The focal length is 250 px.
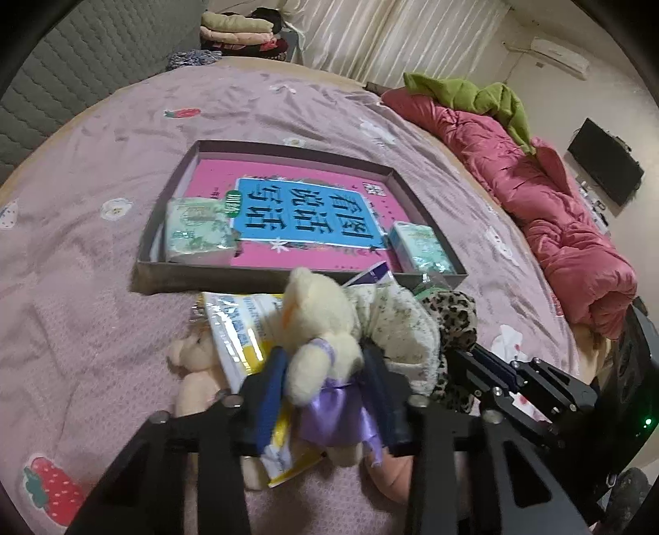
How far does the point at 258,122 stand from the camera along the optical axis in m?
0.373

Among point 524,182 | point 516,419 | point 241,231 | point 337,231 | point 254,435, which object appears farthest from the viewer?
point 524,182

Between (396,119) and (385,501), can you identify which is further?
(396,119)

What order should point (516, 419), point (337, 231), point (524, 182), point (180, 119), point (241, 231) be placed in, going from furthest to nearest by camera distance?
point (524, 182) > point (180, 119) > point (337, 231) > point (241, 231) > point (516, 419)

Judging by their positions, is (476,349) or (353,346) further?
(476,349)

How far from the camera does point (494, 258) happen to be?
0.374 m

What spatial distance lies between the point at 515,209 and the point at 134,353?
3.000ft

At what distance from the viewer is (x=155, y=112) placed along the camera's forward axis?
1.035 feet

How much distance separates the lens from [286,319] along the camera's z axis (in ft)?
0.407

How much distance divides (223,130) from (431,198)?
1.235 ft

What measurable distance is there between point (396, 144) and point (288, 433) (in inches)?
24.05

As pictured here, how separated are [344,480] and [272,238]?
0.210 meters

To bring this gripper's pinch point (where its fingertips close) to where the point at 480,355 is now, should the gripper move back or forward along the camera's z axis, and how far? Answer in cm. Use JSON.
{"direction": "forward", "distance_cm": 2.1}

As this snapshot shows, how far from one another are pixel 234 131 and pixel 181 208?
24.9cm

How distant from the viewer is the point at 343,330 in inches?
5.01

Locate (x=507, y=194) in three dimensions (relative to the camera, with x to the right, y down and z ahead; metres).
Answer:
(0.584, -0.301, 0.626)

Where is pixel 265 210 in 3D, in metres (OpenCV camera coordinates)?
(-0.065, -0.081, 0.254)

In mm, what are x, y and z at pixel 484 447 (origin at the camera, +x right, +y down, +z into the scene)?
(46, 46, 52)

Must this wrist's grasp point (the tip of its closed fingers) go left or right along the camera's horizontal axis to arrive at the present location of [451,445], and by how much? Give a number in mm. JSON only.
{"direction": "right", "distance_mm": 34}

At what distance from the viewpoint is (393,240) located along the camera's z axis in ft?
0.889

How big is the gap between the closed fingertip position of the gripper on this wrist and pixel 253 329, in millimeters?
43

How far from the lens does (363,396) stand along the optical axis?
110 mm

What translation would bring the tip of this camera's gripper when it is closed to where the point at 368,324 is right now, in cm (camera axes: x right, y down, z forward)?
(2.7, -1.1, 2.9)

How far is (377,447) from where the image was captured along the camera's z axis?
0.110m

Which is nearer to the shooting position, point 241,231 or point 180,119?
point 241,231

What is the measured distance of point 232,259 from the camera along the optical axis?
0.204 metres

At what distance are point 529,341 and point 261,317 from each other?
0.365 meters
